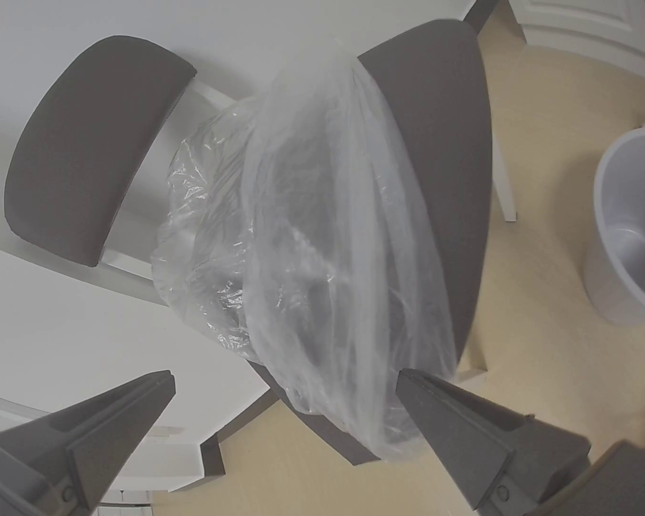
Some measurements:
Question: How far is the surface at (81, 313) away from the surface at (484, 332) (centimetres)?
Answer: roughly 74.3 cm

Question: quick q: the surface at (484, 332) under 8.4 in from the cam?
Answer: no

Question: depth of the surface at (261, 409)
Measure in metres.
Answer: roughly 0.746 m

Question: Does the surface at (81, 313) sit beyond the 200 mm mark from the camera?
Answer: yes

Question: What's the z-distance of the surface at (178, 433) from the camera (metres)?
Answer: roughly 0.682 m

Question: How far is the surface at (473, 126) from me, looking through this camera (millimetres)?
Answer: roughly 138 mm

